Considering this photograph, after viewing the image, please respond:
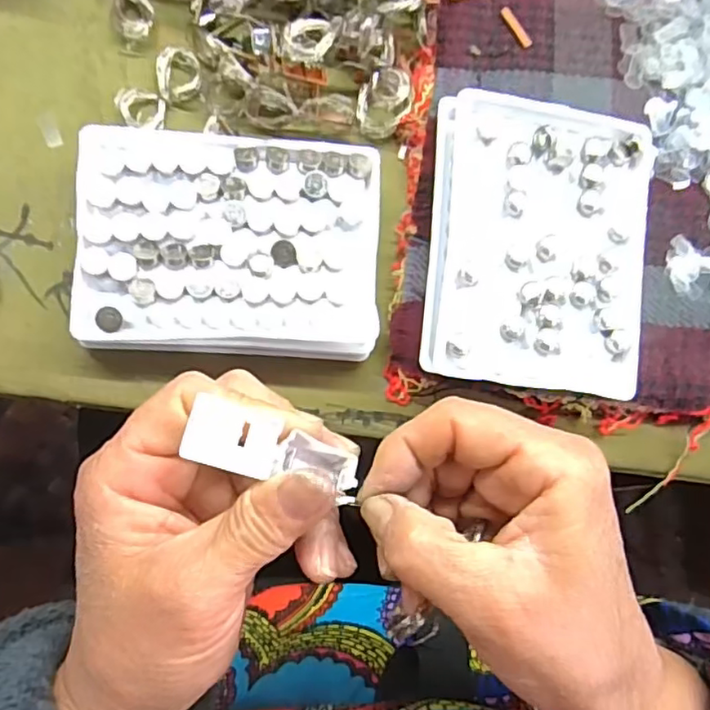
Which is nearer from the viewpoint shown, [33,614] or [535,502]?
[535,502]

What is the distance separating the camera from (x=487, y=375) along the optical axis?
0.894 ft

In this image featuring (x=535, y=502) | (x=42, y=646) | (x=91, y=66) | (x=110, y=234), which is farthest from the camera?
(x=91, y=66)

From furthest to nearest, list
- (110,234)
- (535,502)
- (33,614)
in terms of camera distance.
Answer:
(110,234), (33,614), (535,502)

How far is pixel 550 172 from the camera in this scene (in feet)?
0.959

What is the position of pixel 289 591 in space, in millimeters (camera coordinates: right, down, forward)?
(-42, 154, 380)

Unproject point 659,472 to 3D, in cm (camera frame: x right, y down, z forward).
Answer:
(15.2, 6.0, 29.6)

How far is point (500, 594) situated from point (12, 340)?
0.780 ft

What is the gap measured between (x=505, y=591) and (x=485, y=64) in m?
0.256

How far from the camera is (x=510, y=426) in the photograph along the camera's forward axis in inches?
7.34

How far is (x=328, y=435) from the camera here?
0.669 ft

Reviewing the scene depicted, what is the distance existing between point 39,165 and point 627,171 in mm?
273

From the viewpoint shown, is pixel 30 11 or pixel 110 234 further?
pixel 30 11

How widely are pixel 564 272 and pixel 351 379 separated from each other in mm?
109

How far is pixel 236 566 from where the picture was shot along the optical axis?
17.8cm

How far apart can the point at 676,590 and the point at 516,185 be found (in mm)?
1031

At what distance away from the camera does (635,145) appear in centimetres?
29.8

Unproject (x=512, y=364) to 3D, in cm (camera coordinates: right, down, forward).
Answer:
(7.1, 0.6, 27.3)

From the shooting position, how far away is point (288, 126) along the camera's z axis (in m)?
0.313

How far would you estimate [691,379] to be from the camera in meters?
0.289

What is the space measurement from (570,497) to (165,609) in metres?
0.124

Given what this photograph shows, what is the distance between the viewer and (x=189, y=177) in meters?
0.284
